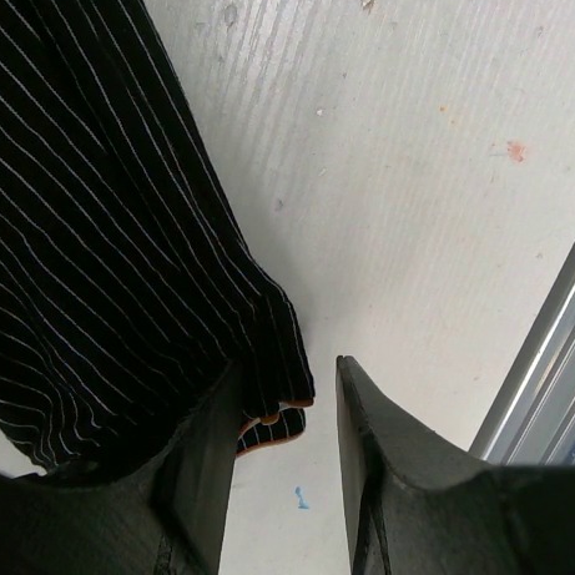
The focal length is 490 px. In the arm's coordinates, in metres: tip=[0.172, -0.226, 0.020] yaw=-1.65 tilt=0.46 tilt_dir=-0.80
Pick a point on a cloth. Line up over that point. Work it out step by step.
Cloth: pixel (87, 285)
Where the gripper would land: (289, 359)
Error right in the image ≈ -0.051 m
Error up in the image ≈ 0.033 m
Image right, in the arm's axes = (cos(yaw), sin(yaw)) = (cos(-1.65), sin(-1.65)) = (-0.079, -0.997)
Image up, in the arm's axes = (-sin(yaw), cos(yaw)) = (0.997, -0.079)
Move = error right · image right + error up · image up = -0.051 · (-0.079, -0.997) + 0.033 · (0.997, -0.079) = (0.037, 0.048) m
New position = tip + move = (0.172, -0.226) + (0.037, 0.048) = (0.209, -0.178) m
Distance to move = √(0.037² + 0.048²) = 0.061 m
Lined up already (within 0.02 m)? 0.061 ≥ 0.02, so no
